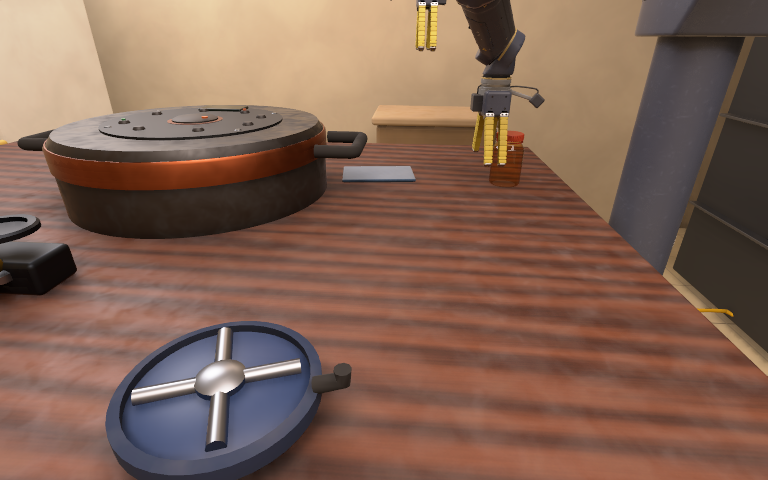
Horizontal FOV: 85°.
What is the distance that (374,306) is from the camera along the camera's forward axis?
54.4cm

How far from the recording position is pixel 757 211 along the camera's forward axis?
5.093ft

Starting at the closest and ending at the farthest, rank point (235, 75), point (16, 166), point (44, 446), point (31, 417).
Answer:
point (44, 446) < point (31, 417) < point (16, 166) < point (235, 75)

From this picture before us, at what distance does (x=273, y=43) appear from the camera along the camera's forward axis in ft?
7.555

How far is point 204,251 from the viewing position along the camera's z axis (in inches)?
26.77

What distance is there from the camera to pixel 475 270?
63.1 cm

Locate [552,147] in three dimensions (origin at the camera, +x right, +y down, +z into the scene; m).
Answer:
(0.990, -0.544, 2.447)

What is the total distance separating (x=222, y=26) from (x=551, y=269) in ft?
7.688

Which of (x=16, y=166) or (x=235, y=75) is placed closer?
(x=16, y=166)

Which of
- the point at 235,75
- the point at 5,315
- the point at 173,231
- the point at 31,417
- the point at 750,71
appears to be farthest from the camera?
the point at 235,75

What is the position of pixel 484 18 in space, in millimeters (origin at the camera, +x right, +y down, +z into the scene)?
(167, -369, 693)

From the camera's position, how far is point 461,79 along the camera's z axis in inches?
91.30

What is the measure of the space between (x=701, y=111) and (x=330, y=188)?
0.798 meters

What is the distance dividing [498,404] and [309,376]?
0.182 metres

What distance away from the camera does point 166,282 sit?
0.593 m

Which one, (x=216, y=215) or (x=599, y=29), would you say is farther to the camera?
(x=599, y=29)

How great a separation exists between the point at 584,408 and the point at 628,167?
775 mm

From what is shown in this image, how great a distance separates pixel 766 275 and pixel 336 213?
163.2 centimetres

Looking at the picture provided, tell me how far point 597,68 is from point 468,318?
2.265 m

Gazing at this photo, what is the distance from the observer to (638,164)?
3.122 ft

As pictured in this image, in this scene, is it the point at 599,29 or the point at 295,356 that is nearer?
the point at 295,356

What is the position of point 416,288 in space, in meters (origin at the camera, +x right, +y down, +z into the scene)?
(0.046, 0.068, 0.584)

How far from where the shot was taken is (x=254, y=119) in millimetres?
904
